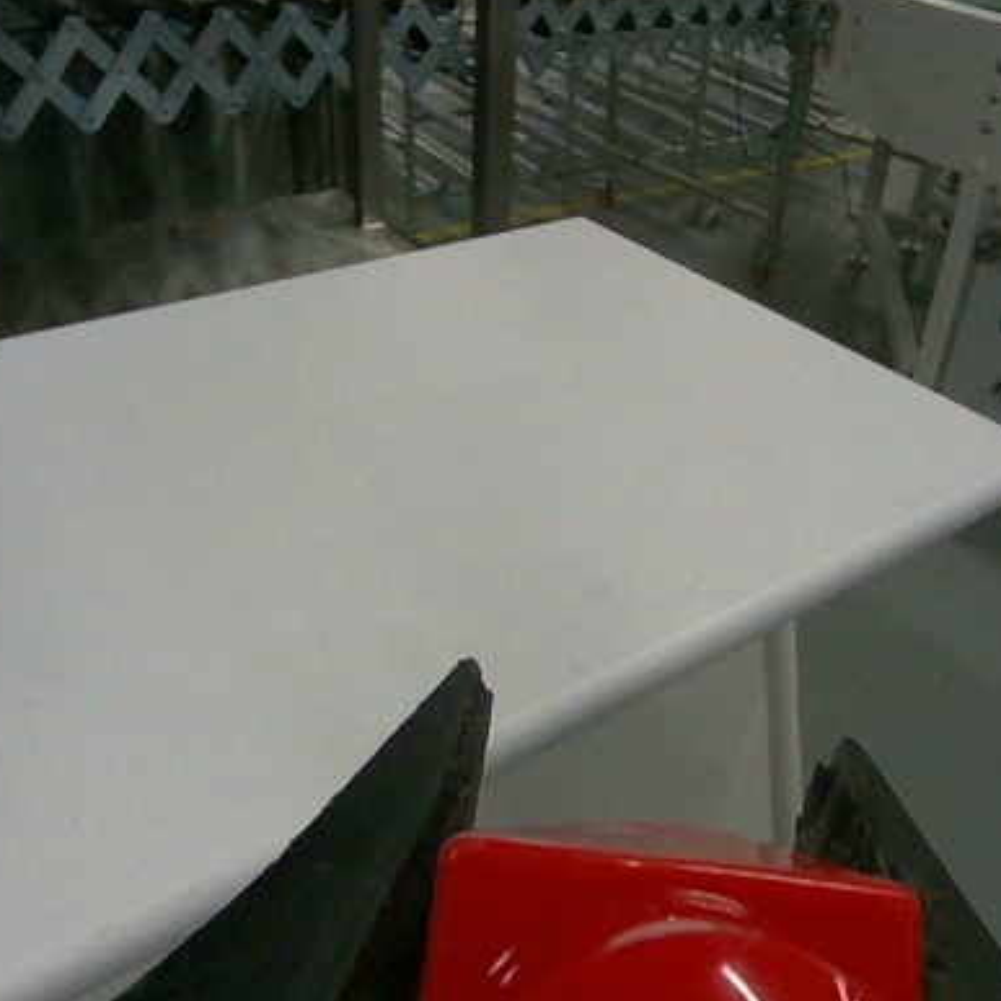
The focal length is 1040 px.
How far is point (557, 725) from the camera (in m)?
0.438
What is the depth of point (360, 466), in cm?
59.4
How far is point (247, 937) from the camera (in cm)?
6.3
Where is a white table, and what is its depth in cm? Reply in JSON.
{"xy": [179, 559], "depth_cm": 51.7}
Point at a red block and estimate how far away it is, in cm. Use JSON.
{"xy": [671, 935], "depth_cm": 6.5}
